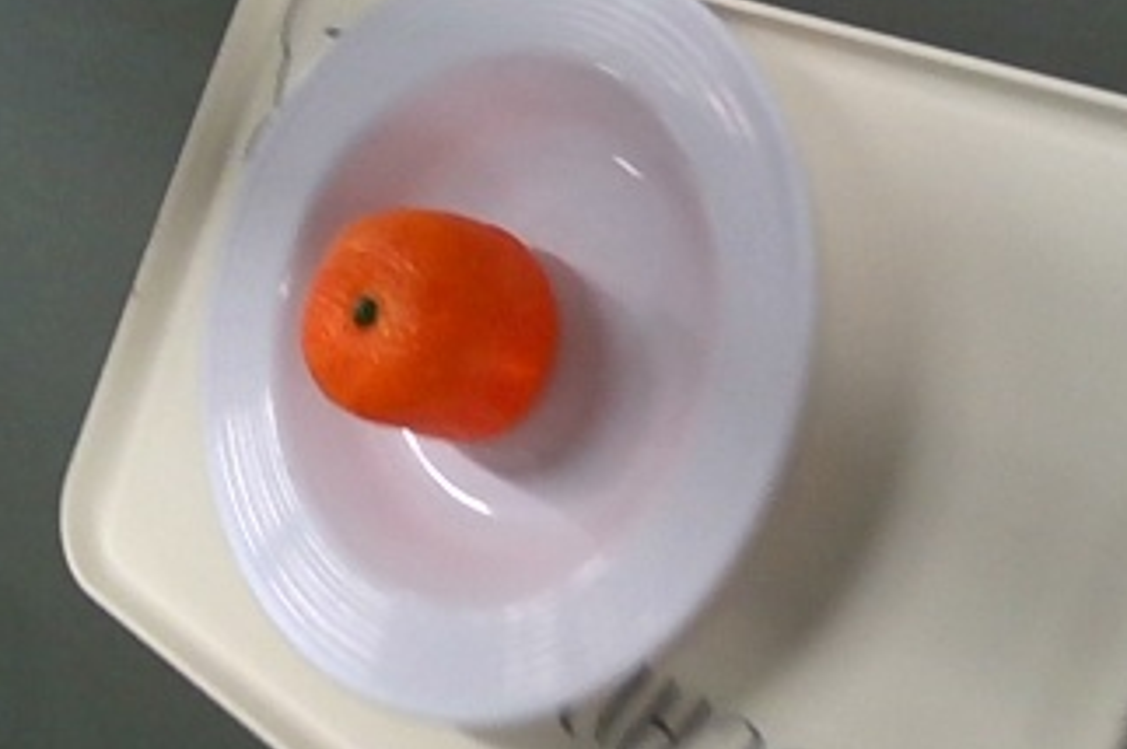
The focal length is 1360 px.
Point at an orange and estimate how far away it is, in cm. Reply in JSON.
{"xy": [435, 320], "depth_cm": 36.2}
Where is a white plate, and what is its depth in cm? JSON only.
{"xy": [677, 131], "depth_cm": 37.6}
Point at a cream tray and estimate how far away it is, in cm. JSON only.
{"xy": [1058, 372], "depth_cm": 32.5}
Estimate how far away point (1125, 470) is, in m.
0.313
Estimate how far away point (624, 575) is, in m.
0.375
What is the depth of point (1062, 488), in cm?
32.0
